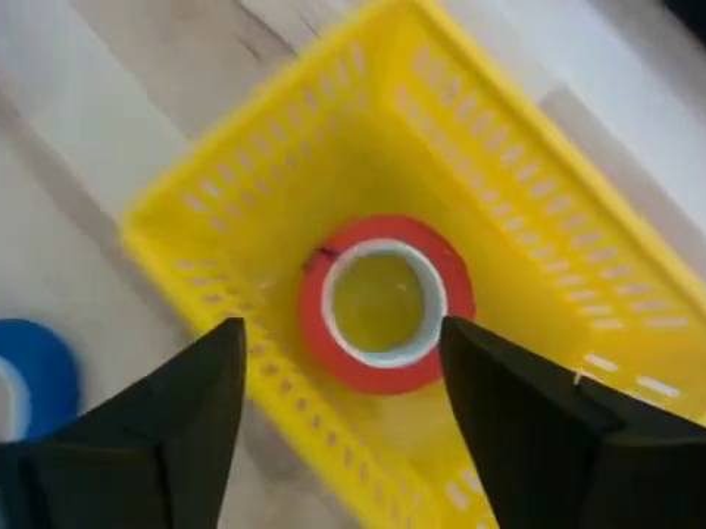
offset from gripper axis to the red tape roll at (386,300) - right by 1.9 cm / down by 2.3 cm
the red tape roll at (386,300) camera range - 18.6 cm
